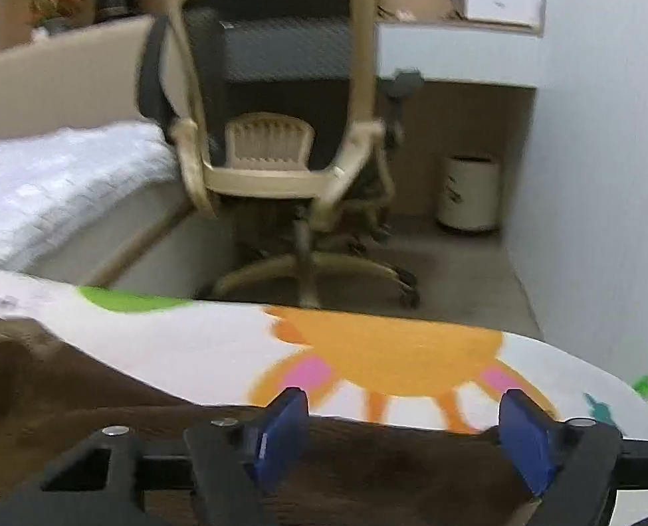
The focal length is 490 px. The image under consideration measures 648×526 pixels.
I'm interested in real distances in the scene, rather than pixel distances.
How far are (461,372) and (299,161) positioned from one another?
83.5 cm

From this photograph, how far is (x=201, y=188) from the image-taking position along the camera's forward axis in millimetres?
1059

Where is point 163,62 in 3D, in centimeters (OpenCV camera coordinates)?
(-38.7, -46.6, 105.5)

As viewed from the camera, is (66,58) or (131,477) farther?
(66,58)

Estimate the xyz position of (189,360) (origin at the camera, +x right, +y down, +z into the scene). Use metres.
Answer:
(-0.081, 0.056, 0.283)

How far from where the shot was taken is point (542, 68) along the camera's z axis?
1217 millimetres

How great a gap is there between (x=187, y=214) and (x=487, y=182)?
108.0cm

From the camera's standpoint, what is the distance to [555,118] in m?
1.139

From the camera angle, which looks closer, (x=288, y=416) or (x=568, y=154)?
(x=288, y=416)

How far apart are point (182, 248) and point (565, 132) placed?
97.6 centimetres

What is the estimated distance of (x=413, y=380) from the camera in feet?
0.858

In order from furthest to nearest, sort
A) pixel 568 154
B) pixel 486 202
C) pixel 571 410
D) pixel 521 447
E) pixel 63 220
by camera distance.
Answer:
pixel 486 202 → pixel 568 154 → pixel 63 220 → pixel 571 410 → pixel 521 447

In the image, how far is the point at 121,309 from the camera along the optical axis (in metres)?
0.330

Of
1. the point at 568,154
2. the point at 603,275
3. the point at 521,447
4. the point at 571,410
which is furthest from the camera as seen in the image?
the point at 568,154

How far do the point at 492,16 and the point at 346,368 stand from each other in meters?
1.437

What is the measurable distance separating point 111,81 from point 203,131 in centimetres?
51.8

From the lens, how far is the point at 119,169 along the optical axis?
0.883 m

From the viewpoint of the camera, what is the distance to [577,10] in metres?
0.938

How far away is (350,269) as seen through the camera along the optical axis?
137.4cm

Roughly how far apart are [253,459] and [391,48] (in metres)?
1.402

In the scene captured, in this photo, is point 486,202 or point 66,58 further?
point 486,202

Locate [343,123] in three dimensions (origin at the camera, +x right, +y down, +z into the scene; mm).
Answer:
(36, -296, 1024)

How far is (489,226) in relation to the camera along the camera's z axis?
1.797 m
